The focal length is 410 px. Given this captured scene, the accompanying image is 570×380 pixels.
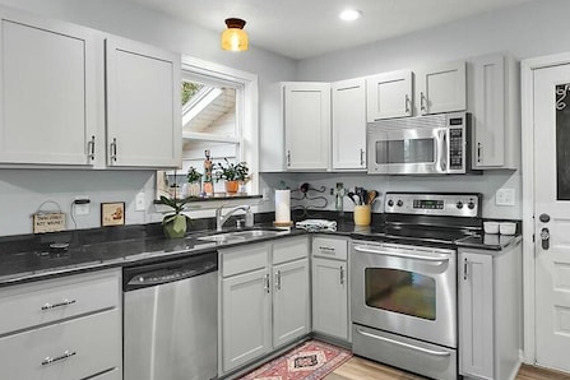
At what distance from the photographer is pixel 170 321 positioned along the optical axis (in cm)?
235

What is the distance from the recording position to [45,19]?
7.07 ft

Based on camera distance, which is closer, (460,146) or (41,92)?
(41,92)

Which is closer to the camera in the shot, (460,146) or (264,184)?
(460,146)

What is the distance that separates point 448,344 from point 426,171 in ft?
3.91

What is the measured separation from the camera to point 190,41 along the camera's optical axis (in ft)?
10.6

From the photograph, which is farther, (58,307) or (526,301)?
(526,301)

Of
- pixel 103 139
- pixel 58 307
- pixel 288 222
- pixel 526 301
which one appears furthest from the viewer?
pixel 288 222

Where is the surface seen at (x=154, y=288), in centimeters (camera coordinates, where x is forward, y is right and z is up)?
(227, -71, -54)

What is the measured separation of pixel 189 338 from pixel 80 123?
1387 mm

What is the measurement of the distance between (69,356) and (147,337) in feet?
1.31

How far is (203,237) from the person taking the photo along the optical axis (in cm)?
300

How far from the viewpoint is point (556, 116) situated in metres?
2.80

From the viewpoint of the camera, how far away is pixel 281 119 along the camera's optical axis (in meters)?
3.74

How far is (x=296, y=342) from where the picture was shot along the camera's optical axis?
328cm

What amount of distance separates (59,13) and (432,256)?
9.25 feet

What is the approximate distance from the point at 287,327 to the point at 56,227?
1.74 metres

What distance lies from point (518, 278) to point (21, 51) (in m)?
3.41

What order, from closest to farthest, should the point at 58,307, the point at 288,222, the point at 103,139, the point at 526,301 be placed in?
the point at 58,307 → the point at 103,139 → the point at 526,301 → the point at 288,222

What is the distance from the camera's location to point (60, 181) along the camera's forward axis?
8.25 feet

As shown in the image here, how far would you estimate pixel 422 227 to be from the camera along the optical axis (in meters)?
3.37

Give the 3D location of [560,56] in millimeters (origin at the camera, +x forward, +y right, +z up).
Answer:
(2743, 1901, 919)

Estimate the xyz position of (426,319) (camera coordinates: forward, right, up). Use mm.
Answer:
(2748, 955, -870)
